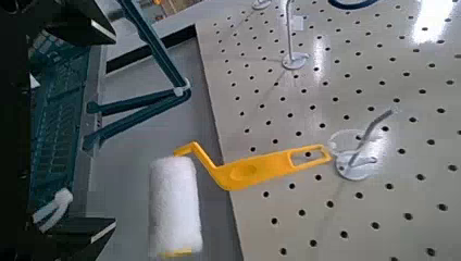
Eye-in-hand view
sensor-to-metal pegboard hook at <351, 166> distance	24.0cm
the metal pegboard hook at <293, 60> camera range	34.0cm
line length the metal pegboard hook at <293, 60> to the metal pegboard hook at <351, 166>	17.6cm
